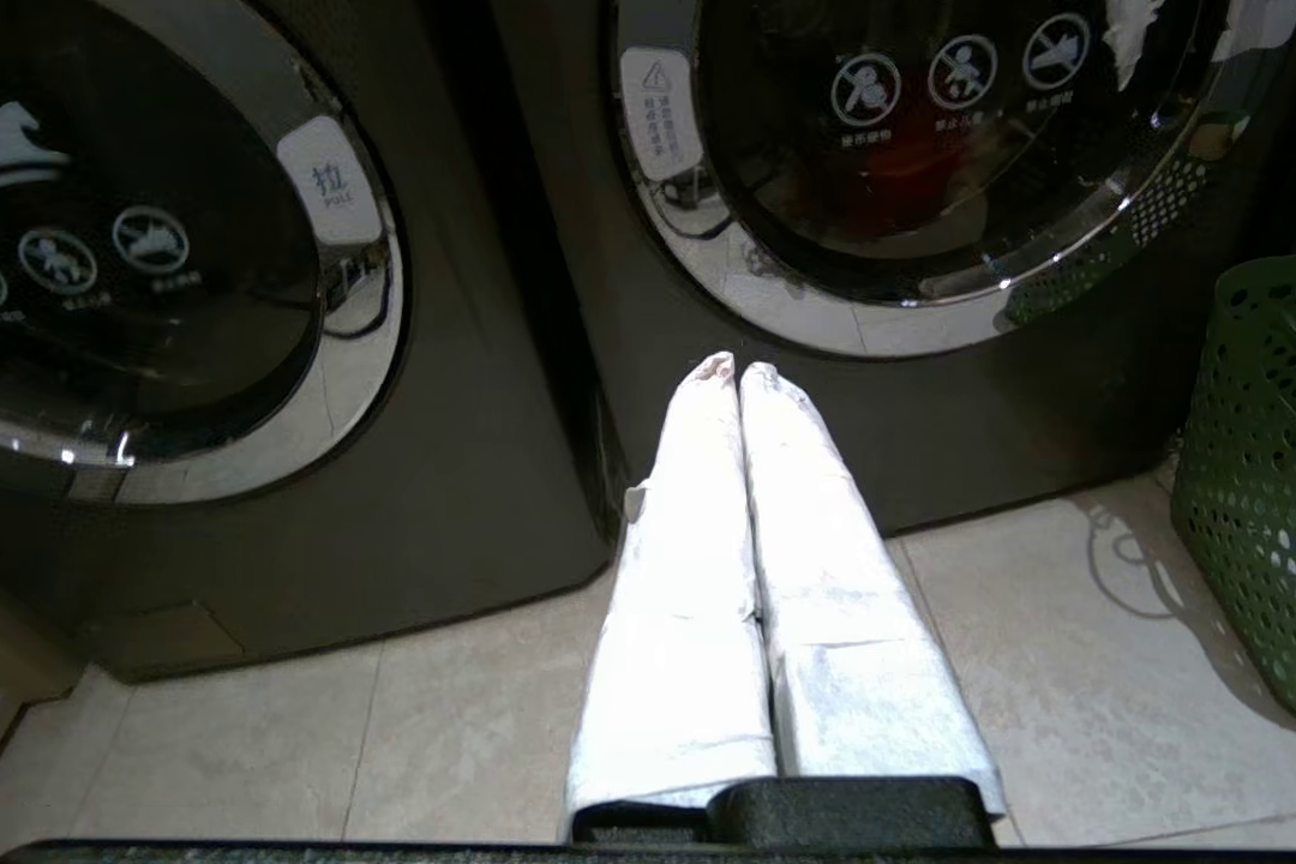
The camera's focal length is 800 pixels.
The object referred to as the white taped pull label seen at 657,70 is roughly 0.095m long.
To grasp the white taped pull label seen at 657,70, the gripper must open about 0.051m.
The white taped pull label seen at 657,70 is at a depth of 0.588m.
